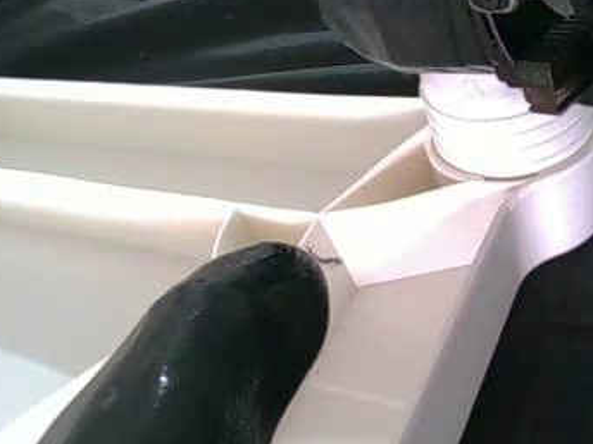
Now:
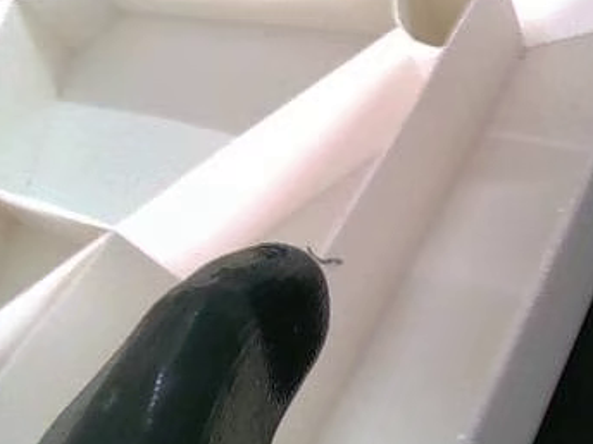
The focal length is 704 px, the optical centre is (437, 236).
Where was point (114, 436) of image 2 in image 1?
on the gripper
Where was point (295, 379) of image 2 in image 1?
on the gripper
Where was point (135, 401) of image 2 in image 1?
on the gripper
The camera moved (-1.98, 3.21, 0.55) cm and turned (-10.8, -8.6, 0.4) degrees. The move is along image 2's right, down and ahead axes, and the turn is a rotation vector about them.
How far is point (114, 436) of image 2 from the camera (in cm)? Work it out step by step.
Same point in image 1: it moves with the camera, so can't triangulate
Estimated depth ≈ 5.8 cm
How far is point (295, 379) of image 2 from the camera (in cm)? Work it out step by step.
Same point in image 1: it moves with the camera, so can't triangulate
Estimated depth ≈ 9.4 cm
